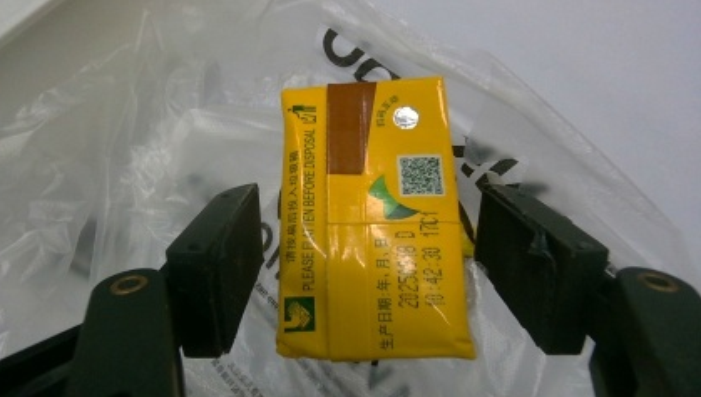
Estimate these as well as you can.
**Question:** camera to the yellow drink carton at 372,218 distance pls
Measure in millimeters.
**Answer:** About 77 mm.

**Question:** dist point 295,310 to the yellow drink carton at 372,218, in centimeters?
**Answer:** About 2.5 cm.

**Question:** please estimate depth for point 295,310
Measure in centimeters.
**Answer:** Around 7.4 cm.

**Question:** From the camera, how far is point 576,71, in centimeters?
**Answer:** 20.3 cm, roughly.

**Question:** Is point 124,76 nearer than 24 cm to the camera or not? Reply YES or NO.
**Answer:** YES

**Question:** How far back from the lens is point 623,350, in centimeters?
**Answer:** I'd say 6.1 cm.

